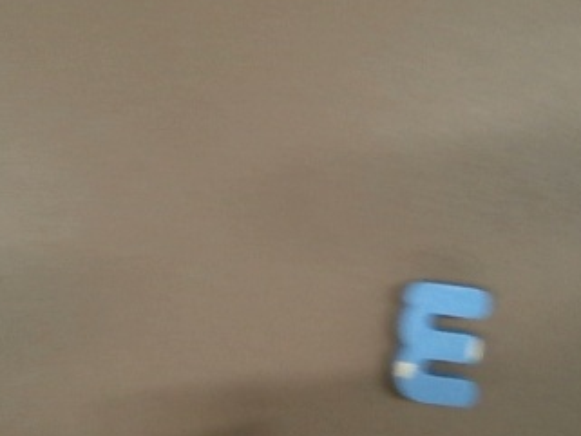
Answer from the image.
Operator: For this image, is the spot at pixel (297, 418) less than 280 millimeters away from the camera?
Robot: yes
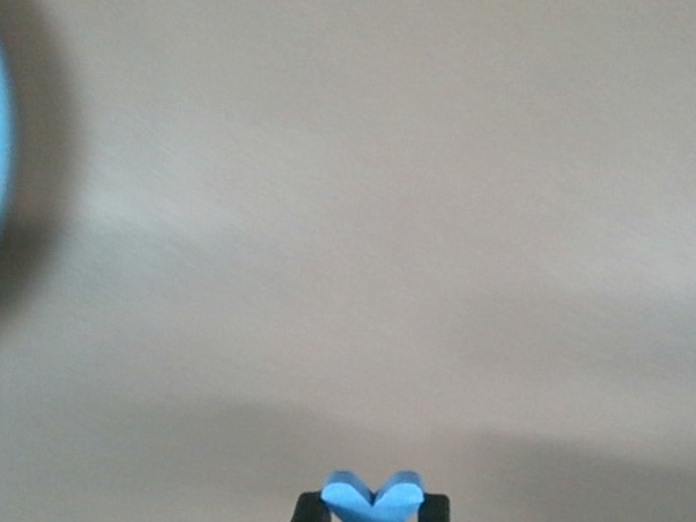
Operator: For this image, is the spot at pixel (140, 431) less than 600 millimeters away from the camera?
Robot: yes
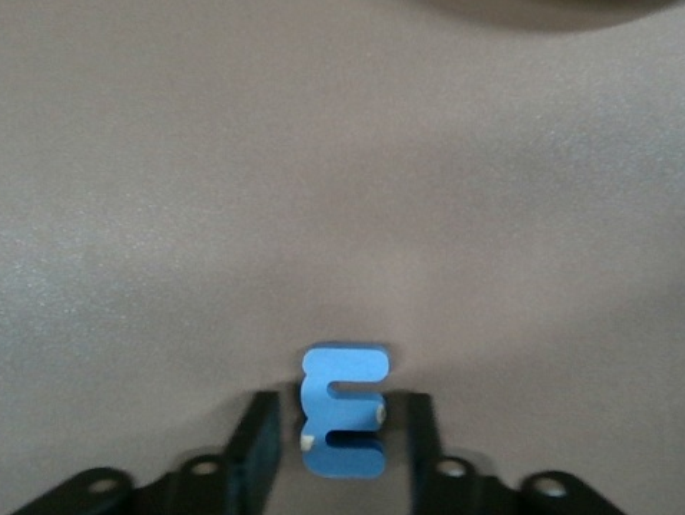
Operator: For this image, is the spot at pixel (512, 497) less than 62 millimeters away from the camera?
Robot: no
